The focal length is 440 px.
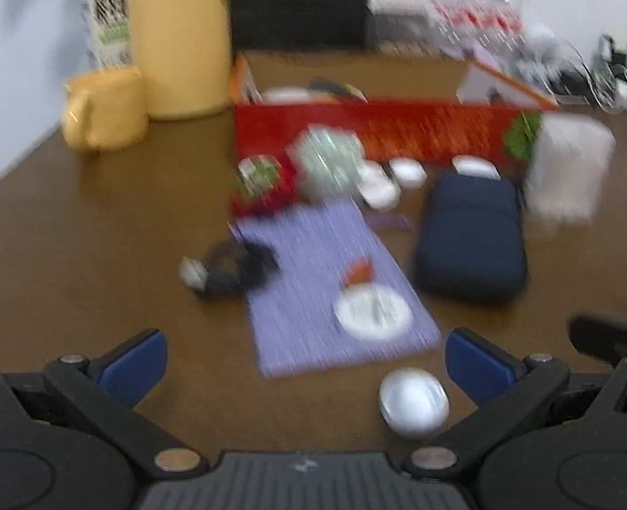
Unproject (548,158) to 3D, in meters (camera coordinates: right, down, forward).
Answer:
(0.186, -0.073, 0.304)

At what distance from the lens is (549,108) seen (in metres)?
0.38

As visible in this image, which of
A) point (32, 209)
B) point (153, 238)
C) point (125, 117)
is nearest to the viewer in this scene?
point (153, 238)

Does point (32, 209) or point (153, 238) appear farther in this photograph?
point (32, 209)

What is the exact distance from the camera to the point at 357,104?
1.164ft

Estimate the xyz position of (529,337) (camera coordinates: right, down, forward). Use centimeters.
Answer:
(12.6, 4.9, 23.0)

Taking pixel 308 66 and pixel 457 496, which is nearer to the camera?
pixel 457 496

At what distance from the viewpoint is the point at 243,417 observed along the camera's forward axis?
0.633ft

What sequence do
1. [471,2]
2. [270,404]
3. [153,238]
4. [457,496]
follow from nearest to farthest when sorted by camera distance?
[457,496], [270,404], [153,238], [471,2]

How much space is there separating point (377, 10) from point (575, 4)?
0.49m

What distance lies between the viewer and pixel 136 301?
25.5 centimetres

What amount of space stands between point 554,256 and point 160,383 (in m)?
0.28

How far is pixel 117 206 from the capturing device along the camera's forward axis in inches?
13.71

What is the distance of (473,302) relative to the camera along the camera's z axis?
0.25 m

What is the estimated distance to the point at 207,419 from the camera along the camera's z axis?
191 mm

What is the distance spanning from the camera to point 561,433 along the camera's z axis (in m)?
0.06

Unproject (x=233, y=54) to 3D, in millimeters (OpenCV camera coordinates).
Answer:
(-126, -314, 632)

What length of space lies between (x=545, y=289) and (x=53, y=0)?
35.46 inches

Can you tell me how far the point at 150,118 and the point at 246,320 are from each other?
400 millimetres

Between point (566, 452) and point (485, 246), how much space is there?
21.3 centimetres

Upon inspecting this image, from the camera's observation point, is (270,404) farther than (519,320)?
No

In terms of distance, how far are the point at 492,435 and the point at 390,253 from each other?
0.23 meters

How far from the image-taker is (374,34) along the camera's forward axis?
624 millimetres
